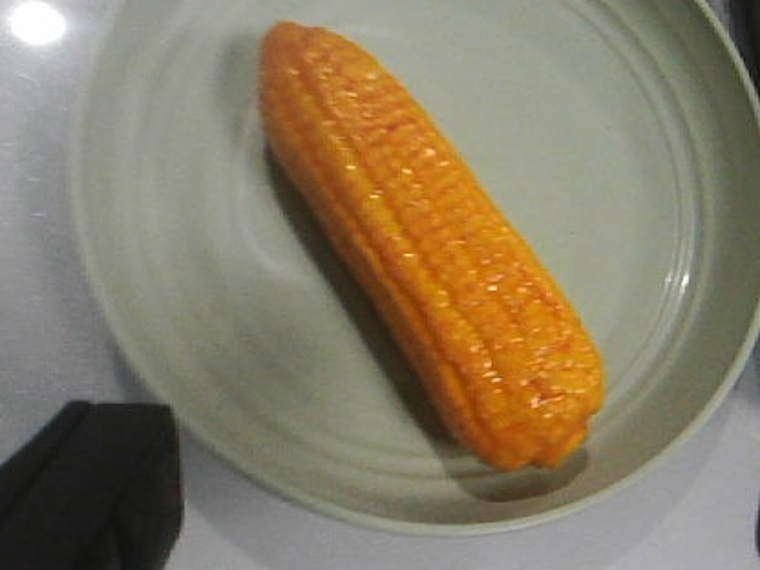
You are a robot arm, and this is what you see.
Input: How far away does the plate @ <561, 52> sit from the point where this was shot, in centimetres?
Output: Roughly 28.6 centimetres.
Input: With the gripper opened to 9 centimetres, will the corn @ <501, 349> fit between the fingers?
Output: Yes.
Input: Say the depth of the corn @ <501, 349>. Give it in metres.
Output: Roughly 0.215 metres.
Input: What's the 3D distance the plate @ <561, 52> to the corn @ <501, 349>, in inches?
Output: Roughly 4.6 inches.
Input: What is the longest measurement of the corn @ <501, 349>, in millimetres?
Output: Roughly 131 millimetres.
